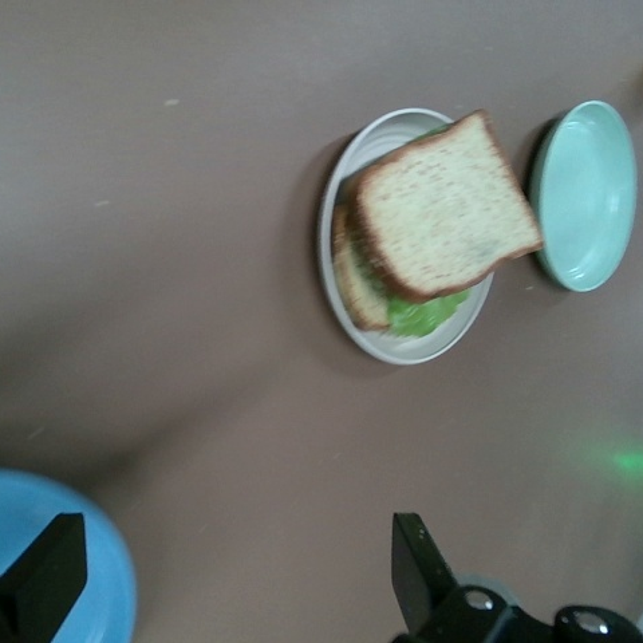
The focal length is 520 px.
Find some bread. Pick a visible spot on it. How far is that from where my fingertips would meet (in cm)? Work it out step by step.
Where the fingertips would meet: at (241, 523), depth ≈ 16.4 cm
Bread: at (444, 213), depth ≈ 37.3 cm
Ahead = object depth − fingertip depth = 37.3 − 16.4 = 20.9 cm
Right of the fingertips ≈ 13.3 cm
Down from the fingertips ≈ -14.4 cm
Straight-line distance = √(ahead² + right² + down²) = √(20.9² + 13.3² + (-14.4)²) = 28.7 cm
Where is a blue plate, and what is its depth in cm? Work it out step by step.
Location: (583, 177)
Edges: (582, 103), (582, 291)
Size in pixels = 291 − 103 = 188 px
Physical size ≈ 19.8 cm
Distance from the camera = focal length × physical size / size in pixels = 520 × 19.8 / 188 = 54.8 cm
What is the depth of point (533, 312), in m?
0.564
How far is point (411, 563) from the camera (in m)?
0.125
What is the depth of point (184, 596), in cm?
36.0
